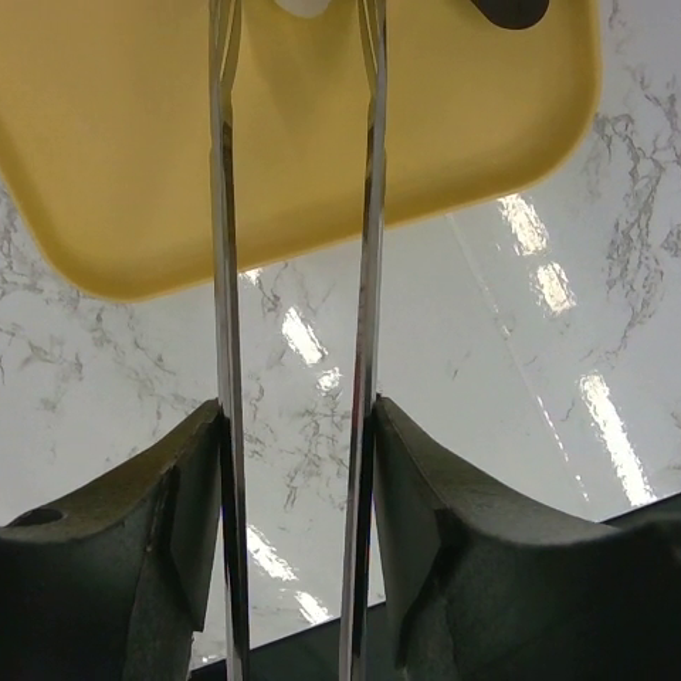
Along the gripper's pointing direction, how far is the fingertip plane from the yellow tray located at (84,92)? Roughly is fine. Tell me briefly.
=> 12 cm.
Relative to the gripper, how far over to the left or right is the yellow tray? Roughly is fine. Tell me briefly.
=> From here, 8 cm left.
